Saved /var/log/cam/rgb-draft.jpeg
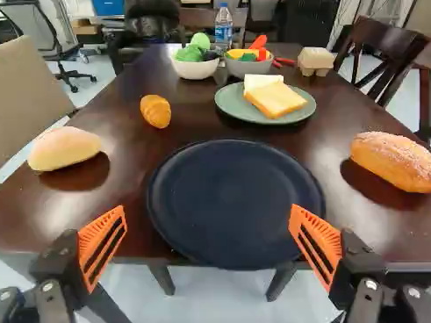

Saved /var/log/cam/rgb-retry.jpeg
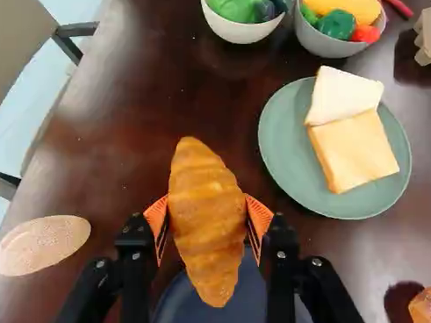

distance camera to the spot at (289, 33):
458 millimeters
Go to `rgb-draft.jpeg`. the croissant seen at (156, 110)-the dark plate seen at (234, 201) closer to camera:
the dark plate
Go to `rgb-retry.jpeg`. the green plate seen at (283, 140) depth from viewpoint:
365 millimeters
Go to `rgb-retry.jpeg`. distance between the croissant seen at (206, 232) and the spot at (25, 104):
1477 millimeters
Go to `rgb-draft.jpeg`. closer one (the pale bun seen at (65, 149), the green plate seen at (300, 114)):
the pale bun
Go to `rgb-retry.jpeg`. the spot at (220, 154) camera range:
355 millimeters
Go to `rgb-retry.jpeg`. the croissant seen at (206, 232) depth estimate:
153 millimeters
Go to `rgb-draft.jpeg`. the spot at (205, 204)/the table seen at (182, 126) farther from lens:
the table seen at (182, 126)
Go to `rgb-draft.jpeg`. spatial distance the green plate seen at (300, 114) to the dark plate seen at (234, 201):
314 millimeters
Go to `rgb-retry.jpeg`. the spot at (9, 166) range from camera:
1006 millimeters
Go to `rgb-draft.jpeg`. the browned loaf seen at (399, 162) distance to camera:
324 millimeters
